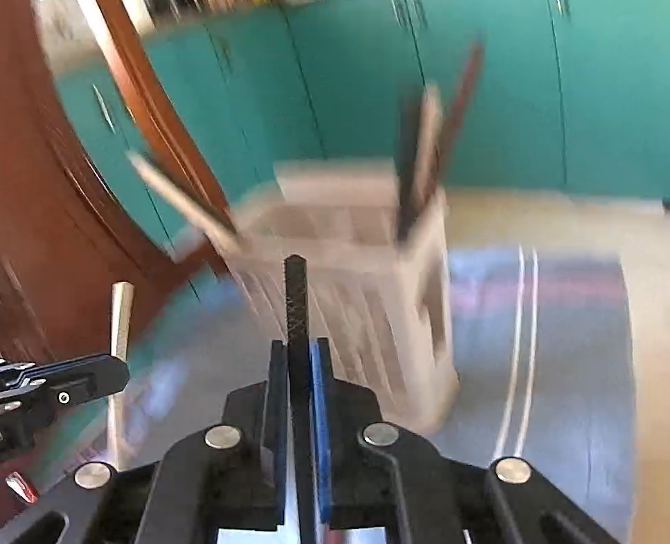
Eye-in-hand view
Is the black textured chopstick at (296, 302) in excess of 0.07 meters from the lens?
Yep
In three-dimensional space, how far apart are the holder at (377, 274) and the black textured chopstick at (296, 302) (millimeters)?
85 millimeters
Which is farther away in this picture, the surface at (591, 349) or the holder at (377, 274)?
The surface at (591, 349)
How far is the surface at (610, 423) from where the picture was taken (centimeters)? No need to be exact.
23 centimeters
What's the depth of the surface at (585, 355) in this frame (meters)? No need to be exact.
0.28 meters
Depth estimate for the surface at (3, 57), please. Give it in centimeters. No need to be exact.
25 centimeters
